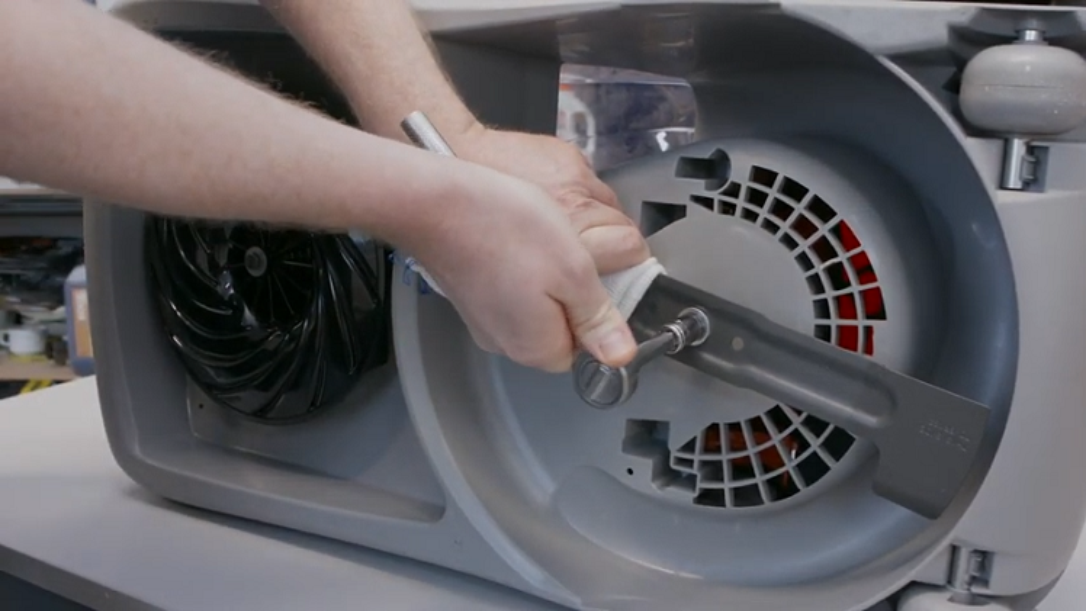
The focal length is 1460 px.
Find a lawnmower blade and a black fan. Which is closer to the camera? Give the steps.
Lawnmower blade: at (834, 392), depth ≈ 79.5 cm
Black fan: at (270, 311), depth ≈ 104.3 cm
Depths: 79.5 < 104.3
Closer: lawnmower blade
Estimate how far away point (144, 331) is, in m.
1.058
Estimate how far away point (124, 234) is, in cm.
101.1
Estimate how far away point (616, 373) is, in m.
0.784
